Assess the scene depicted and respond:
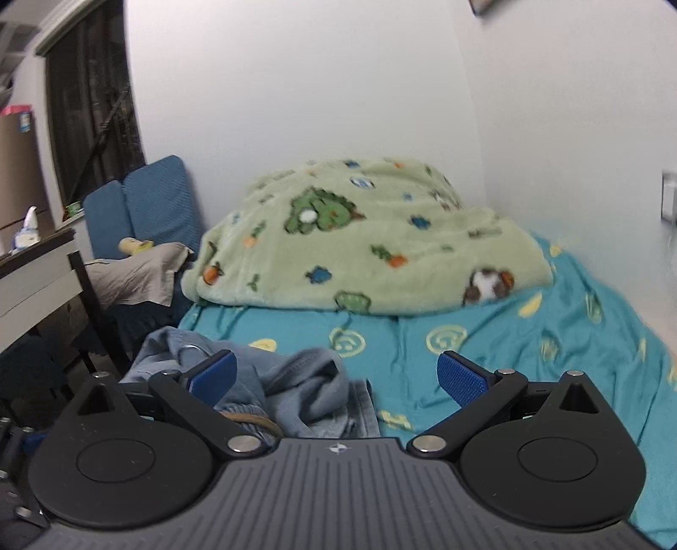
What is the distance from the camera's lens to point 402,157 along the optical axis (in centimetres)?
117.1

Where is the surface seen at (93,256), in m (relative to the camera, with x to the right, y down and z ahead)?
(-1.238, -0.103, 1.226)

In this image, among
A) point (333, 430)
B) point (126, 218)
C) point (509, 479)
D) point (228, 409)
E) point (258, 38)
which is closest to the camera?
point (509, 479)

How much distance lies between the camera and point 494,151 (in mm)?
1008

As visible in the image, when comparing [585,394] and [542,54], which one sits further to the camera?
[542,54]

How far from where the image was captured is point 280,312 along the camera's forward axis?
26.56 inches

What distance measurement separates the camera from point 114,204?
3.798ft

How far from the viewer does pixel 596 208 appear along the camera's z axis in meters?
0.520

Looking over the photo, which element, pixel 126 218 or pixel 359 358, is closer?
pixel 359 358

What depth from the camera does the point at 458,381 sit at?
0.109m

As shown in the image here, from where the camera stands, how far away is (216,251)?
825mm

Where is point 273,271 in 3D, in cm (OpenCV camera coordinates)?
(-15.0, -1.3, 70.1)

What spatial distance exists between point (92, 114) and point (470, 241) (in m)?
1.945

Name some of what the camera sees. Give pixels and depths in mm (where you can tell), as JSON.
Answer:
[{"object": "green cartoon-print blanket", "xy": [359, 241], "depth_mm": 694}, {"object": "desk", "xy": [33, 271]}, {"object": "sheet", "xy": [529, 347], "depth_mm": 394}]

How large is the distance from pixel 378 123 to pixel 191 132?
2.611ft

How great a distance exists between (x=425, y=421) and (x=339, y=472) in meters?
0.354

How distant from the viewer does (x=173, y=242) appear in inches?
43.85

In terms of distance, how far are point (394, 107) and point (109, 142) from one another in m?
1.467
